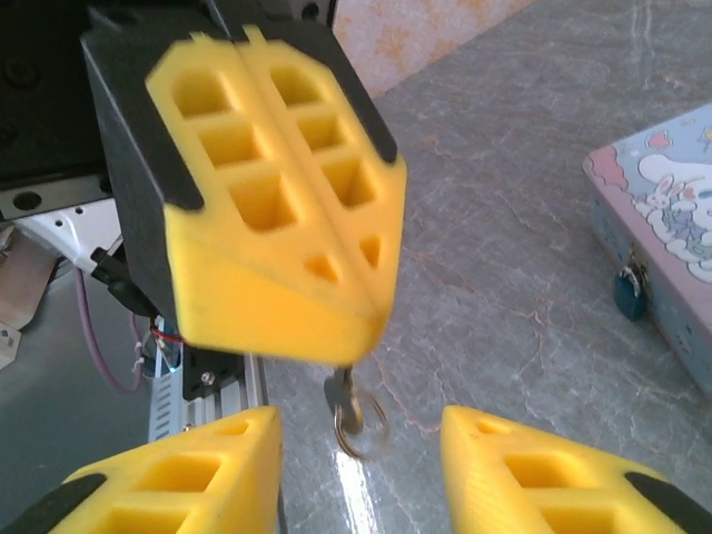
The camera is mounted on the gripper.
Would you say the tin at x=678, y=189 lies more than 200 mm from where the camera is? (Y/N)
Y.
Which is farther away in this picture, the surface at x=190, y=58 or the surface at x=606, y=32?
The surface at x=606, y=32.
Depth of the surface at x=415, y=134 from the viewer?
The depth is 552 mm.
